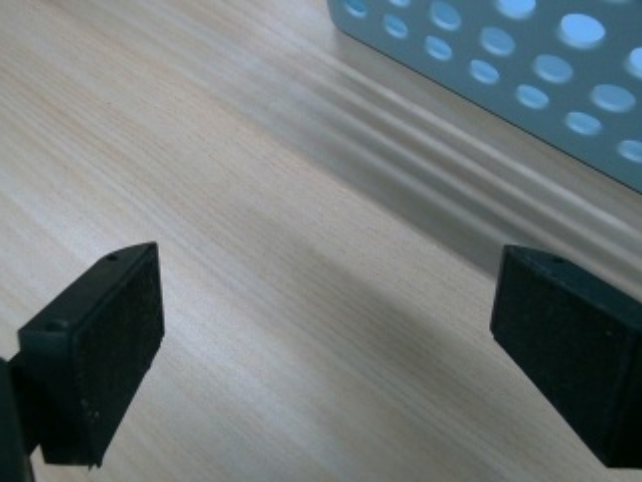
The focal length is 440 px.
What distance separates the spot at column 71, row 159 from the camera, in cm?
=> 16.8 centimeters
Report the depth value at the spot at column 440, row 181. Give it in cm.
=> 14.9 centimeters
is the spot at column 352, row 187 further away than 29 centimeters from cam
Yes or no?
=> No
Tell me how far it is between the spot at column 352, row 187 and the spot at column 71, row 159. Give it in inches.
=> 4.4 inches
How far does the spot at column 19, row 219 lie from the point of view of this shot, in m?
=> 0.167 meters
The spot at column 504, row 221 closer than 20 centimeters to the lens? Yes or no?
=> Yes
